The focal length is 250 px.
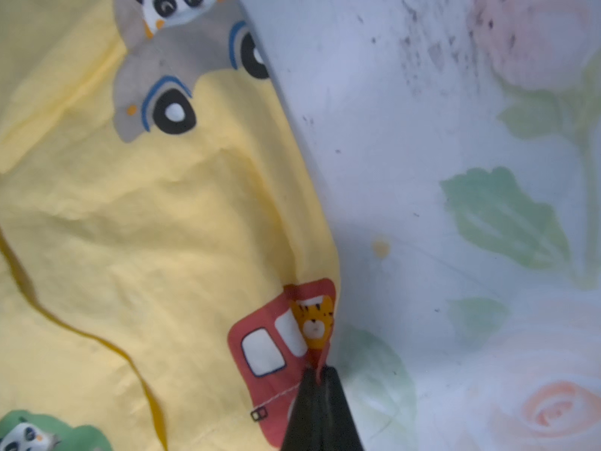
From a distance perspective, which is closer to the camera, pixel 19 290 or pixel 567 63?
pixel 567 63

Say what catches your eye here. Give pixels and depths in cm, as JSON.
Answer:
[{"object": "pillowcase", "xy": [125, 233], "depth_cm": 10.7}]

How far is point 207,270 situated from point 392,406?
0.319ft

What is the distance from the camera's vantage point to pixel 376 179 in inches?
3.99

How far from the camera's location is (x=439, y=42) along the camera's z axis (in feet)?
0.31

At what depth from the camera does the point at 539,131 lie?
9.1cm

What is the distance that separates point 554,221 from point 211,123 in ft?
0.45

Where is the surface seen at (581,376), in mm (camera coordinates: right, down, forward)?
(115, 57, 96)

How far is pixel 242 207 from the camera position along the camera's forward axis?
0.10 m

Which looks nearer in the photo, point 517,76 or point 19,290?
point 517,76

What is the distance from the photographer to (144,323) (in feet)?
0.36

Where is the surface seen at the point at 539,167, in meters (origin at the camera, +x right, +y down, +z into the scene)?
(0.090, -0.020, 0.092)

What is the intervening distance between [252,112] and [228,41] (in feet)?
0.09

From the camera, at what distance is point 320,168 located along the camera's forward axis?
104 millimetres

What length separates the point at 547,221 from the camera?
0.304 feet

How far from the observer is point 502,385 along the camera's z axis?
101 mm
